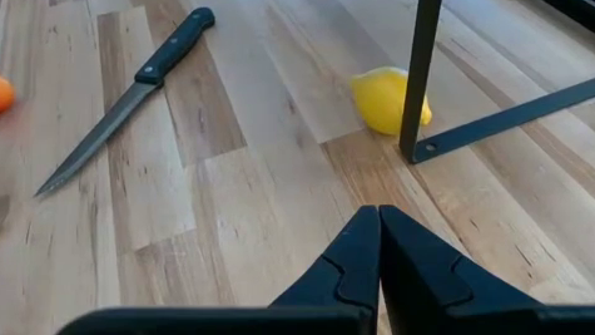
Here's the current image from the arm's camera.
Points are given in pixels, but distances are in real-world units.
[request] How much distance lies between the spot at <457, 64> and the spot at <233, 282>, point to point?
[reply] about 23.9 centimetres
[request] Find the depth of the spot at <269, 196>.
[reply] about 25.3 centimetres
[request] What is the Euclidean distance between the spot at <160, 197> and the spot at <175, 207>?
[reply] about 1.4 centimetres
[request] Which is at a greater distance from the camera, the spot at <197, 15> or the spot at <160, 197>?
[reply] the spot at <197, 15>
